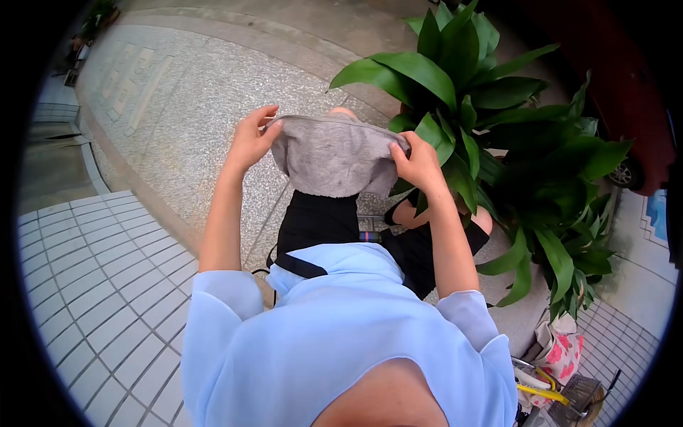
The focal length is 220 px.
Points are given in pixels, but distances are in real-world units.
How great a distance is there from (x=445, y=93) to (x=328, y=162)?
0.341 metres

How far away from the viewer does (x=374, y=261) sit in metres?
0.420

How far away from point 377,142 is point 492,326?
36.3 cm

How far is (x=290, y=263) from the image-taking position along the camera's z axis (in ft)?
1.372

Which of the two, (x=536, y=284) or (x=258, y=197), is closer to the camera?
(x=258, y=197)

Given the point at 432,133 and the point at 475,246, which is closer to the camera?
the point at 432,133

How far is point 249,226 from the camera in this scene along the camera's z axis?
86.2 centimetres

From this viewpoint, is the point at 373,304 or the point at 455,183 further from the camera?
the point at 455,183

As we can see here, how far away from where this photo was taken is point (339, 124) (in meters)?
0.375

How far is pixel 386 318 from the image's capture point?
0.665 ft

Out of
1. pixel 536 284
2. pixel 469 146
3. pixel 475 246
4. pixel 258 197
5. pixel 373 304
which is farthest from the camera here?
pixel 536 284

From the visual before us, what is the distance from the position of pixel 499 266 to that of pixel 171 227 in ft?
4.147

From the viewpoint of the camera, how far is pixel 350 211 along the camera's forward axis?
1.660 feet

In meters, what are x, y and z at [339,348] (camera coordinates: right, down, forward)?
(-0.011, 0.117, 0.163)

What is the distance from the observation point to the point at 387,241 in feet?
1.778

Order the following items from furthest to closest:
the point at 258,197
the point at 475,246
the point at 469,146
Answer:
1. the point at 258,197
2. the point at 475,246
3. the point at 469,146

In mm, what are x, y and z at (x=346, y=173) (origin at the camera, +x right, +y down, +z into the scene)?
(-11, -74, 401)

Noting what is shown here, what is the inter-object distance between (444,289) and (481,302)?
7.6 centimetres

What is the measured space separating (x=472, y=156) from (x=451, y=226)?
17.2 cm

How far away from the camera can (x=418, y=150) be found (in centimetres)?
33.6

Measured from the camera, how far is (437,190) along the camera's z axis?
31.4 cm

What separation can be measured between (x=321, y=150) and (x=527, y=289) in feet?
2.238

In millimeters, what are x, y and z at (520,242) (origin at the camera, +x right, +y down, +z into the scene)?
(426, 74, 429)
